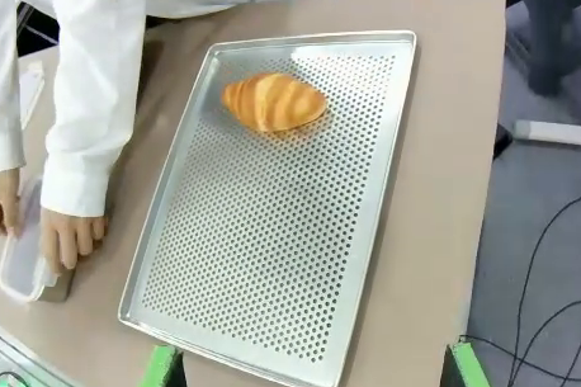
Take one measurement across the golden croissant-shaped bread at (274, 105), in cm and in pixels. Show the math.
Physical size ~ 6.8 cm
Endpoints: (274, 72), (274, 131)
Apparent size = 131 - 72 = 59 px
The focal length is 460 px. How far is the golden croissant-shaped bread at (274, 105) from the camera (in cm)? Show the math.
Distance = focal length * physical size / apparent size = 460 * 6.8 / 59 = 53.0 cm
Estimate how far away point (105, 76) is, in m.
0.491
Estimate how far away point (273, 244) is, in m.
0.495
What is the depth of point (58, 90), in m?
0.492
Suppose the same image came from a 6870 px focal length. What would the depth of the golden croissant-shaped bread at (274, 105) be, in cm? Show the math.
Distance = focal length * physical size / apparent size = 6870 * 6.8 / 59 = 791.8 cm
